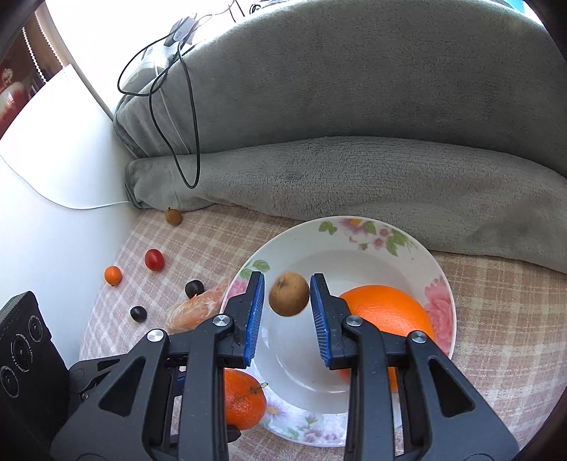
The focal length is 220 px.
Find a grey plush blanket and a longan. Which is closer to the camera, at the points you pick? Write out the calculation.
Grey plush blanket: at (354, 106), depth ~ 15.0 cm
Longan: at (289, 293), depth ~ 10.6 cm
Compare the depths: 10.6 < 15.0
Closer: longan
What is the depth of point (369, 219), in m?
0.17
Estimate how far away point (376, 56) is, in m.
0.11
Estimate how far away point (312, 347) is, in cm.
15.1
